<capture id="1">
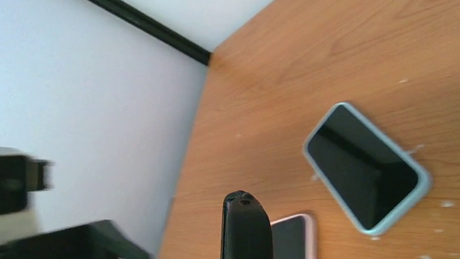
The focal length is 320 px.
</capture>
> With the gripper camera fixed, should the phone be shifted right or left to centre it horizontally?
left
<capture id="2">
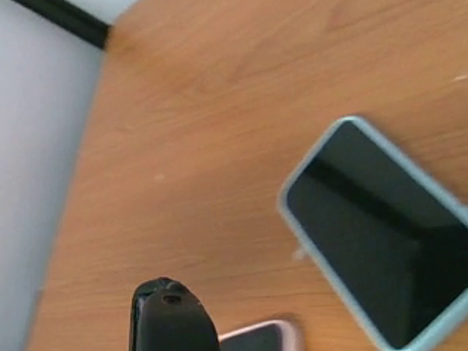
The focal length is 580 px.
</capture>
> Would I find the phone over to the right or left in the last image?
right
